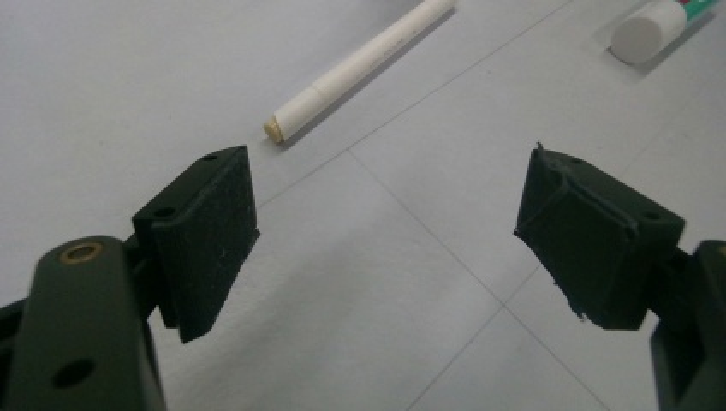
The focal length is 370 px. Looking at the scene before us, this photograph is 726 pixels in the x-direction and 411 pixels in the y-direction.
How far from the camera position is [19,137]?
0.157 m

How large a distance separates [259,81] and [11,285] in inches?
5.00

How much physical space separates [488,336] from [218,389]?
0.095m

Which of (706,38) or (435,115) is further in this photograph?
(706,38)

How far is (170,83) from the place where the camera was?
178mm

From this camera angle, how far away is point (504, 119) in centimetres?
18.6

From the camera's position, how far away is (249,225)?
0.106 m

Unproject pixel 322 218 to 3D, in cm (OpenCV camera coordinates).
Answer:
(-1.7, 0.5, 15.3)

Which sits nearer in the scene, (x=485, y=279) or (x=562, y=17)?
(x=485, y=279)

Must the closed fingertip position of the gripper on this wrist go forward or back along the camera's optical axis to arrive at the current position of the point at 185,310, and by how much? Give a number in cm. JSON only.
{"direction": "back", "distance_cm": 3.0}

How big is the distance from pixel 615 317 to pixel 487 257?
76 mm

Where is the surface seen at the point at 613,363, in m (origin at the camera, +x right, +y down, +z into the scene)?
(0.092, 0.058, 0.135)

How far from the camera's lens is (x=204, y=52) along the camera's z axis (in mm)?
190

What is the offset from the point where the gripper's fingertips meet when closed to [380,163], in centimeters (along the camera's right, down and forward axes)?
(0.3, -1.4, 6.0)

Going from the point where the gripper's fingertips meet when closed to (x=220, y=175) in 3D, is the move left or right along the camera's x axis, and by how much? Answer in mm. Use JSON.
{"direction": "left", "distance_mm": 39}

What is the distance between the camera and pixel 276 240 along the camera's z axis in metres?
0.146

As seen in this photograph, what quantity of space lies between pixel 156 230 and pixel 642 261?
0.092m

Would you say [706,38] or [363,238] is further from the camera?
[706,38]

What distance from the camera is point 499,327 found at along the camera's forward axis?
0.138m

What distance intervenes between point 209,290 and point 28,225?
4.31 inches

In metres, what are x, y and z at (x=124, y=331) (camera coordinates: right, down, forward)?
(-0.035, 0.018, 0.053)

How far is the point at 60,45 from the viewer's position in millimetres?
184

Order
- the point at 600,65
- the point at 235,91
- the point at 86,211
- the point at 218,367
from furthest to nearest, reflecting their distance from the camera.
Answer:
1. the point at 600,65
2. the point at 235,91
3. the point at 86,211
4. the point at 218,367

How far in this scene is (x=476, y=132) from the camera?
0.592 feet

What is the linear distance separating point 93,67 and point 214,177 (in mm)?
147

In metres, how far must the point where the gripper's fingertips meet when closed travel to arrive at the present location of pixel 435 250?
0.054

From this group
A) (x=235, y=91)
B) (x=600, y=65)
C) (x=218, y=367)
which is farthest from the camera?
(x=600, y=65)
